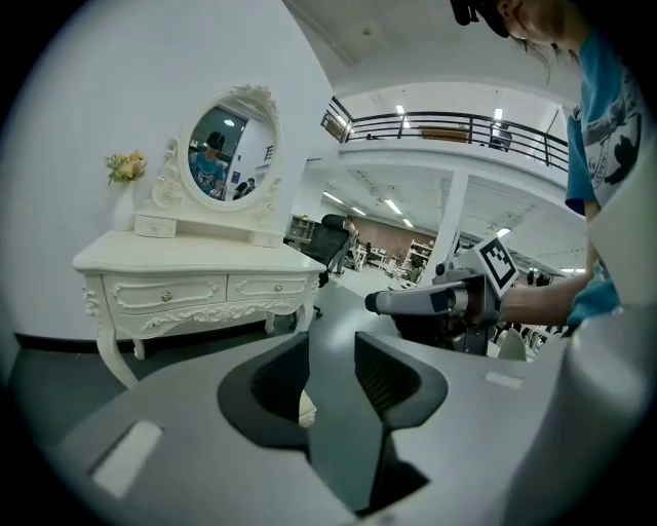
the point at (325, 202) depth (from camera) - 493 cm
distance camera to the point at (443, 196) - 281 cm
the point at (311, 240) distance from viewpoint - 175 cm
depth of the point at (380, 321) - 207 cm
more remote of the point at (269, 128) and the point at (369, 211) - The point at (369, 211)
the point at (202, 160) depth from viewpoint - 53 cm
